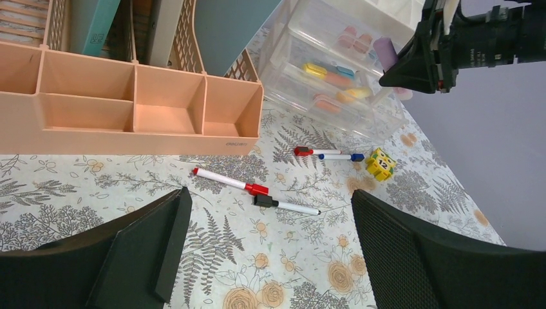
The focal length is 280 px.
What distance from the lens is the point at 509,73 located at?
65.7cm

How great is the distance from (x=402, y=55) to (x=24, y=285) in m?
0.427

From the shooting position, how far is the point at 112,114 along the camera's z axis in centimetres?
31.3

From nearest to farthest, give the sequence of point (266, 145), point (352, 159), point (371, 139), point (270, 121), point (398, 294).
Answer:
point (398, 294) < point (266, 145) < point (270, 121) < point (352, 159) < point (371, 139)

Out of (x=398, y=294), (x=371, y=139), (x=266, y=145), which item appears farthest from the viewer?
(x=371, y=139)

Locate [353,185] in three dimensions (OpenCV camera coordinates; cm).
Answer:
(14.1, 4.9, 49.7)

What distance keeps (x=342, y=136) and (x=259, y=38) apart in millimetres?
303

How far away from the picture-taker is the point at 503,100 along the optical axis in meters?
0.668

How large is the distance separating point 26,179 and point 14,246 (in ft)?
0.224

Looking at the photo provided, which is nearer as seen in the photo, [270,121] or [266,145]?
[266,145]

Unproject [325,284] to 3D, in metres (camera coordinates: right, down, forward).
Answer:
(0.066, 0.164, 0.355)

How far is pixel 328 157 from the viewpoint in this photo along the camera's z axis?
19.72 inches

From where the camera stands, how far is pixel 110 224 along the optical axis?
0.308 feet

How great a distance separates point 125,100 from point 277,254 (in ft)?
0.837

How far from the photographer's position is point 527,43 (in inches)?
10.71

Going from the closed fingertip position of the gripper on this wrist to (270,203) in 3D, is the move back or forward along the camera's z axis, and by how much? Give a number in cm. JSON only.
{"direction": "forward", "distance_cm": 22.7}

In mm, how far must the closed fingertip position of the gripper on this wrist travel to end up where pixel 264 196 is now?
232

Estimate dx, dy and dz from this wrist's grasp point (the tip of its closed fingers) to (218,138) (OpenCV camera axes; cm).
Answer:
(-7.1, -4.4, 21.6)

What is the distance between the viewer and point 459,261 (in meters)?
0.063

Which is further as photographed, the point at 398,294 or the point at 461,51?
the point at 461,51

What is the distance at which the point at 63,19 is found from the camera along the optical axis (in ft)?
1.181

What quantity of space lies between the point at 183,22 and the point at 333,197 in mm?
363

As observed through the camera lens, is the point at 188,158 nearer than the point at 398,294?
No

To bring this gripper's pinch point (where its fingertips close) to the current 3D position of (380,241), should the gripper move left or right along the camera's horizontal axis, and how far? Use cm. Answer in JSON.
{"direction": "right", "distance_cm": 4.4}

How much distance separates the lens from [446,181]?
0.659 metres

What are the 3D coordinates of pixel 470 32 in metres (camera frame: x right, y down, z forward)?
(0.213, -0.136, 0.297)

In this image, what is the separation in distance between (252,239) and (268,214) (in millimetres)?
46
